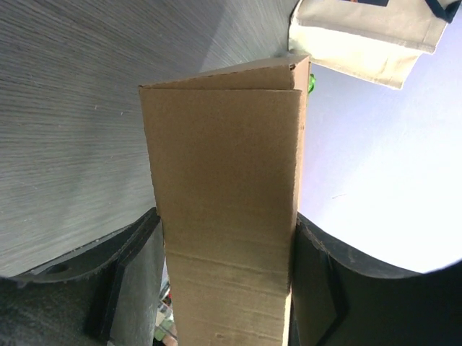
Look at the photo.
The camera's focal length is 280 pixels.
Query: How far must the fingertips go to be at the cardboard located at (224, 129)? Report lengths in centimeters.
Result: 6.3
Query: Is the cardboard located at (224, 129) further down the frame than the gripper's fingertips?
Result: no
